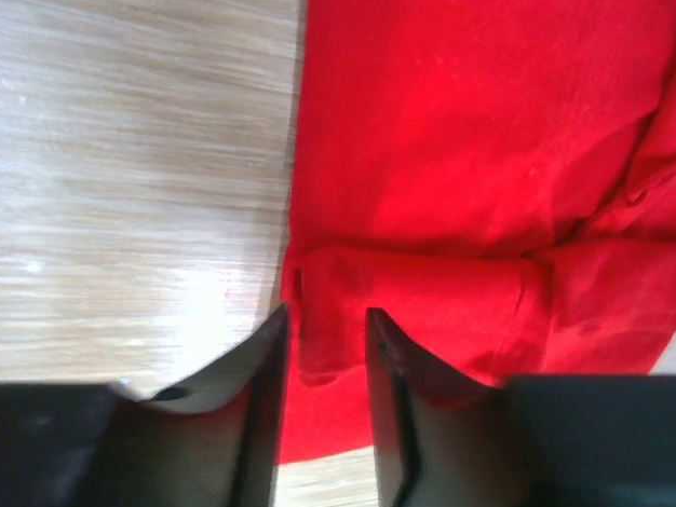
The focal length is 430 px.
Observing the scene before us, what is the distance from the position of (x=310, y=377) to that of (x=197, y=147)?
0.290 feet

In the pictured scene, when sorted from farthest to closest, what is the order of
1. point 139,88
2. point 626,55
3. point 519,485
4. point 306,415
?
point 306,415, point 626,55, point 139,88, point 519,485

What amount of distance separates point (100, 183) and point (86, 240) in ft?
0.077

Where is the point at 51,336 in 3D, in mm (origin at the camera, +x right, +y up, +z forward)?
(-115, -33, 168)

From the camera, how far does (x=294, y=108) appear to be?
13.5 cm

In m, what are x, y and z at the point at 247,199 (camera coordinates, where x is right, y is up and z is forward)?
(-0.032, 0.019, 0.151)

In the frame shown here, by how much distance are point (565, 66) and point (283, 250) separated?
0.119 meters

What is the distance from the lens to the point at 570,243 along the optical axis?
0.613 feet

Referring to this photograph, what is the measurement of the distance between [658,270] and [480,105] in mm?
123

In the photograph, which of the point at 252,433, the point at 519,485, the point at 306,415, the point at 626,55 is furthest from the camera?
the point at 306,415

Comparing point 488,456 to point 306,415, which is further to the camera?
point 306,415

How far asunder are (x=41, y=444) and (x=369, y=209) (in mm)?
133

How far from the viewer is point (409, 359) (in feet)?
0.300

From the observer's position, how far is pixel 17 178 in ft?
0.419

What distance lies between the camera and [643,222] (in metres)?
0.191

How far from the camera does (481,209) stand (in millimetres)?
167

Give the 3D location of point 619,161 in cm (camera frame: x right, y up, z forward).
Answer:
(11.4, 3.7, 17.0)

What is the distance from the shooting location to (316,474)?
0.307 m

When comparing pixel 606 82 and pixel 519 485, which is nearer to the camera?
pixel 519 485

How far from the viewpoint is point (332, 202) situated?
0.150 meters

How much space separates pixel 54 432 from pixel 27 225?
135 mm

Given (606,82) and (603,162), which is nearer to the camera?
(606,82)

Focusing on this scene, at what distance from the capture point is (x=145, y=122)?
0.127 m
